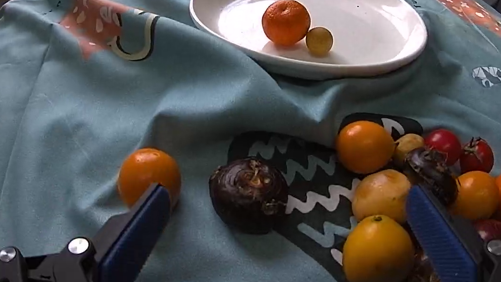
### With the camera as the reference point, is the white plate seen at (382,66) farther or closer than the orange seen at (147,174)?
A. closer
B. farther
B.

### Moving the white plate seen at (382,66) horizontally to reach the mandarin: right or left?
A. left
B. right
A.

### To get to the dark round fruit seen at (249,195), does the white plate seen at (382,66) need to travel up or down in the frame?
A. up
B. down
B.

